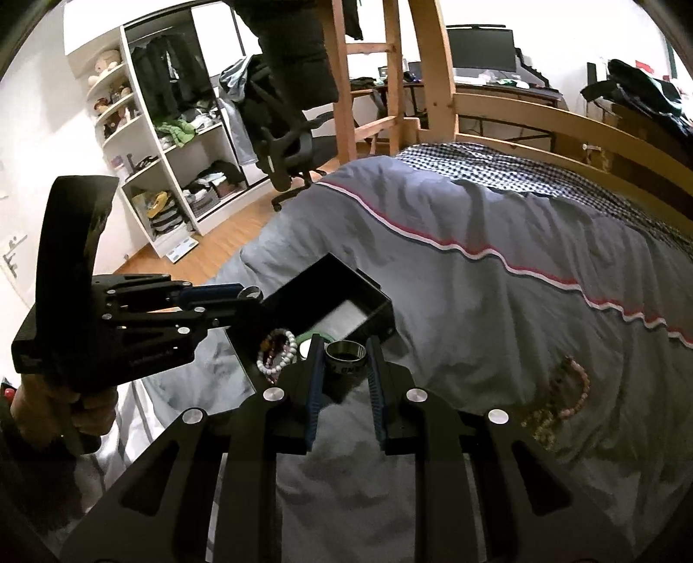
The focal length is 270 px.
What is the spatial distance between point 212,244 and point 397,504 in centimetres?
194.9

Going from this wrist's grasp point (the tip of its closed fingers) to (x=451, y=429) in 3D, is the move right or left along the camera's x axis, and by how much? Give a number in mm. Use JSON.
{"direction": "right", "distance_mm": 28}

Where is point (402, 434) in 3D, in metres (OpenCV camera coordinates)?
(0.016, 0.043, 0.065)

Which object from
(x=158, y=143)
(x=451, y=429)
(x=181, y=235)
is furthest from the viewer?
(x=181, y=235)

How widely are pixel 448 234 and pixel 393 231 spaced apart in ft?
0.301

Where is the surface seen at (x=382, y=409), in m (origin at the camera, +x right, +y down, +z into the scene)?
(0.011, 0.039, 0.075)

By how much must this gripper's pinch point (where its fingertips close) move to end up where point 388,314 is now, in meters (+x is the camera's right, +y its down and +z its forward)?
(0.045, 0.002, 0.166)

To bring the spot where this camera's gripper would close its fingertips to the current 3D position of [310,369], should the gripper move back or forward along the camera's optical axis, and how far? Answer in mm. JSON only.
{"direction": "back", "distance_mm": 30}

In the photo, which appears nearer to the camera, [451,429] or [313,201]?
[451,429]

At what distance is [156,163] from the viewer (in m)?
1.548

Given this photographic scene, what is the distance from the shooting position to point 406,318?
32.9cm

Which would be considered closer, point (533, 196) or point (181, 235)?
point (533, 196)

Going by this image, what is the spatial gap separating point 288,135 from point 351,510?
153.0 cm

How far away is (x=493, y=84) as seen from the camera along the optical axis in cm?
105.2

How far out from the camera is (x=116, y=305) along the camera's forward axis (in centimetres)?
13.4

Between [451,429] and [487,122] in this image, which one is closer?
[451,429]

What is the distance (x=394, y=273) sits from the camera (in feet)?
1.263

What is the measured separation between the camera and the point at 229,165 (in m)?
2.070

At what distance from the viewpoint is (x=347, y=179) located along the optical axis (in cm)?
48.5

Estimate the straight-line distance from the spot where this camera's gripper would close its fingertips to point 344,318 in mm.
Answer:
231

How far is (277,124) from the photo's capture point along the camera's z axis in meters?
1.302

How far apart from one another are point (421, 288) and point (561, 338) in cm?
20.3

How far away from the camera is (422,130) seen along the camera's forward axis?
806 mm

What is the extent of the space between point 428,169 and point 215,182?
1.950 meters

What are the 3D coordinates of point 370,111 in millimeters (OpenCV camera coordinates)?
(210, -1521, 2059)

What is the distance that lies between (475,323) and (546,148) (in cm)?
180.4

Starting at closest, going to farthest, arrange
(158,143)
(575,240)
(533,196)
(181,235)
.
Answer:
(575,240) < (533,196) < (158,143) < (181,235)
